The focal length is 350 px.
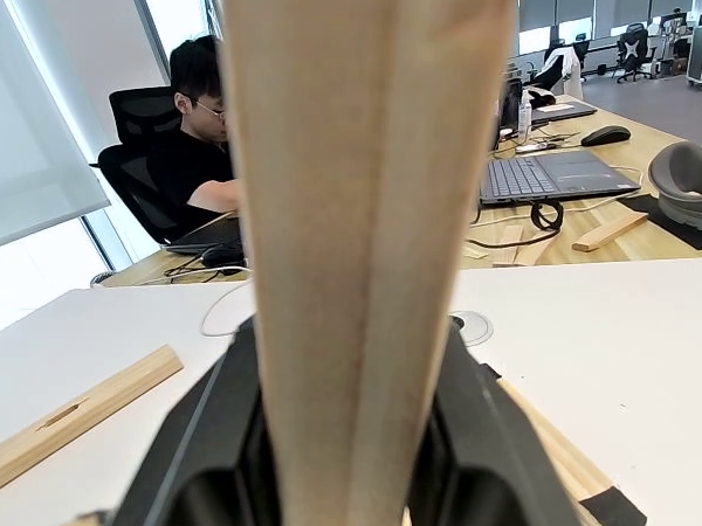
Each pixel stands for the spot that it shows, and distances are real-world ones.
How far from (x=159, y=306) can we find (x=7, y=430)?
19.0 cm

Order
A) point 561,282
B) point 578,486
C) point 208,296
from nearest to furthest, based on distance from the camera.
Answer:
1. point 578,486
2. point 561,282
3. point 208,296

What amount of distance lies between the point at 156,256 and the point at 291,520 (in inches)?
29.14

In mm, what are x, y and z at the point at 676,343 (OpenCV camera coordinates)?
(224, 55, 242)

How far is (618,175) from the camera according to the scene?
0.55 meters

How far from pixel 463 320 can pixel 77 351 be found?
1.432ft

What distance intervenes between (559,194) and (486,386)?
545 mm

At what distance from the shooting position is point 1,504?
241 mm

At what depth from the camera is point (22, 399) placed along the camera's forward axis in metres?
0.35

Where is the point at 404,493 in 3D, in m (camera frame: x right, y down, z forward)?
(0.010, 0.042, 0.062)

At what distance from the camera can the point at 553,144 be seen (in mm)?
773

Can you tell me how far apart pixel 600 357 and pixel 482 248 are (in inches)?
8.14

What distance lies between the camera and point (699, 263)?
311 mm

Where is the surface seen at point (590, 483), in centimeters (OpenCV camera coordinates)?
(12.1, 11.2, 17.5)

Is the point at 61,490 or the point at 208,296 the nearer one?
the point at 61,490

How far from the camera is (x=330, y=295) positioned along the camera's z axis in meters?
0.05

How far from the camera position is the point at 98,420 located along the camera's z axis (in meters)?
0.30

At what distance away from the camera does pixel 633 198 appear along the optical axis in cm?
47.6

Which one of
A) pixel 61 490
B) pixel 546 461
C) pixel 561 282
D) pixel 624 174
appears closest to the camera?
pixel 546 461

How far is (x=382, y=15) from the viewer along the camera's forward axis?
0.136 ft

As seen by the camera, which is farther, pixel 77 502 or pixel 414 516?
pixel 77 502

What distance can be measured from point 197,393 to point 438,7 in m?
0.07

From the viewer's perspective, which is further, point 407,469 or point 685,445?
point 685,445
